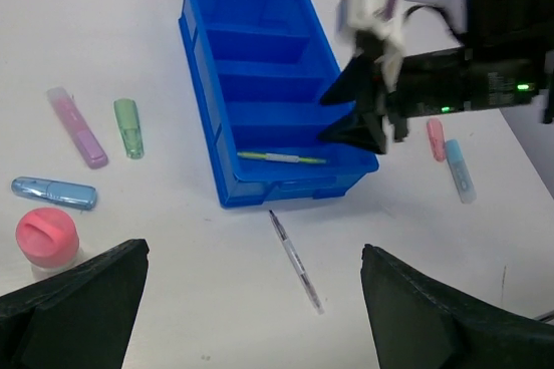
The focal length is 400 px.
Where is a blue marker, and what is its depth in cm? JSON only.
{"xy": [454, 153], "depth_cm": 67.7}
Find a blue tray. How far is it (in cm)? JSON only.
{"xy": [262, 62], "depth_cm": 62.7}
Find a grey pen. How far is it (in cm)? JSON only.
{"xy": [280, 229], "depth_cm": 51.2}
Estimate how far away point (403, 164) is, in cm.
64.2
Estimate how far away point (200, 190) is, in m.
0.499
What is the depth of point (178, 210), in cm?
47.7
